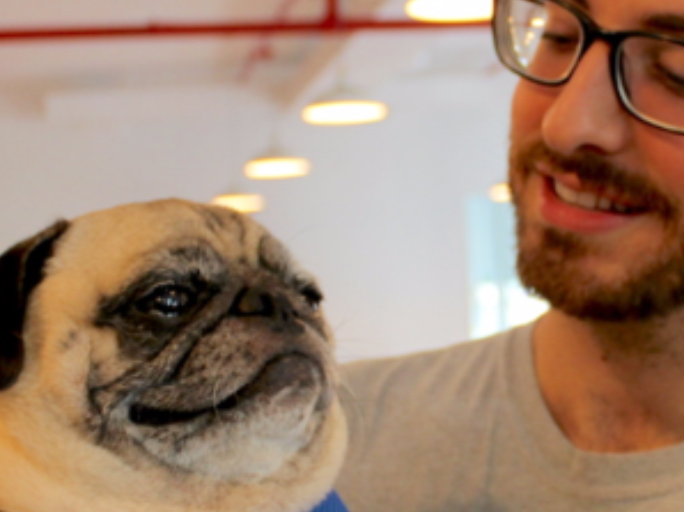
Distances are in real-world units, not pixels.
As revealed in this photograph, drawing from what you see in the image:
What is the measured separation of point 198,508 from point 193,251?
1.03ft

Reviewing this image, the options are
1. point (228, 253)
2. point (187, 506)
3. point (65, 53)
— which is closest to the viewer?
point (187, 506)

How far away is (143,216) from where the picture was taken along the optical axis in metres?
1.51

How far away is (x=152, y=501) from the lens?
1280mm

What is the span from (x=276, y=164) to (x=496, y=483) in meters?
10.3

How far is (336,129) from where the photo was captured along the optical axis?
636 inches

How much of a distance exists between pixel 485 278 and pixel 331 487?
50.7 feet

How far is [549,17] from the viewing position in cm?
147

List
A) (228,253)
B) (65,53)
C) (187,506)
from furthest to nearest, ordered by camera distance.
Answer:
(65,53), (228,253), (187,506)

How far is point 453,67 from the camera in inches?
616

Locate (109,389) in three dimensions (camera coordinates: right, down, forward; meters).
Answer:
(-0.24, 0.14, 1.37)

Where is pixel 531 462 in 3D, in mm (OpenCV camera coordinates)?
(204, 223, 1403)

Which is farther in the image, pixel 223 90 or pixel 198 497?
pixel 223 90

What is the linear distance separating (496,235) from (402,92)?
2394mm

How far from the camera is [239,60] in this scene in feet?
49.3

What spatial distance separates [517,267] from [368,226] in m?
14.5

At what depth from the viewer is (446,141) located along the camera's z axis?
1611 centimetres

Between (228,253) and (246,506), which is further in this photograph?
(228,253)

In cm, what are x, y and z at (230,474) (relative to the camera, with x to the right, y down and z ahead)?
(-11, 22, 132)

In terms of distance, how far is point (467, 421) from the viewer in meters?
1.48

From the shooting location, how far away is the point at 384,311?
1584cm

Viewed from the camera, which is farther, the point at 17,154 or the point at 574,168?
the point at 17,154

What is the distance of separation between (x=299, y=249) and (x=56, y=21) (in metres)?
3.48
